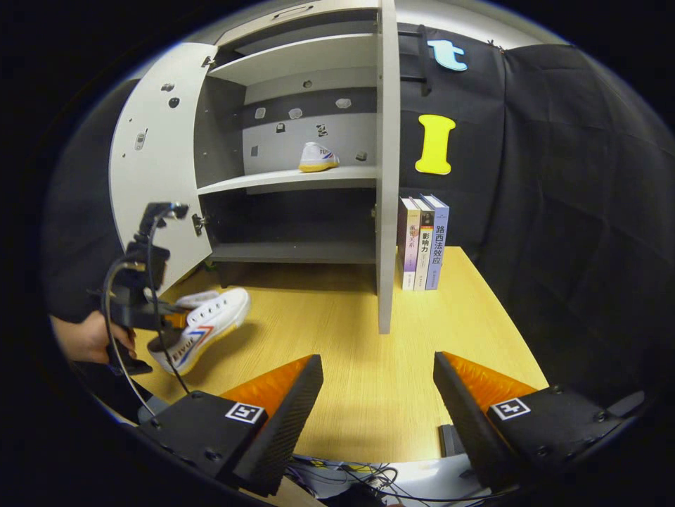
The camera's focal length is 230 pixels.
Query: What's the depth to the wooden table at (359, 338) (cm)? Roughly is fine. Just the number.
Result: 43
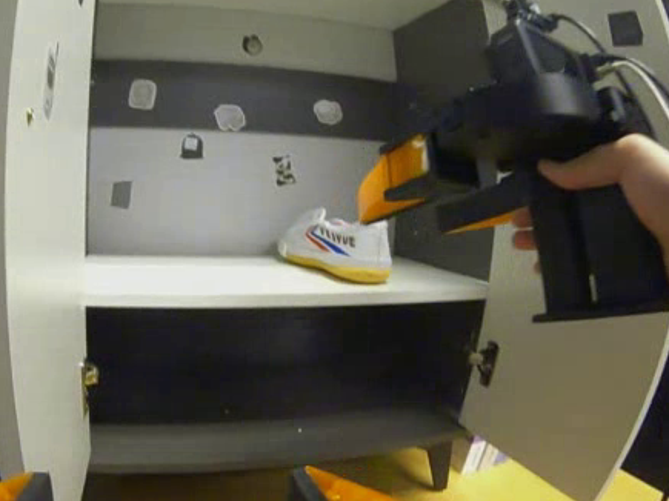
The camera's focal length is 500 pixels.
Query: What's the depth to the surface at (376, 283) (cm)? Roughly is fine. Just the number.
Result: 55
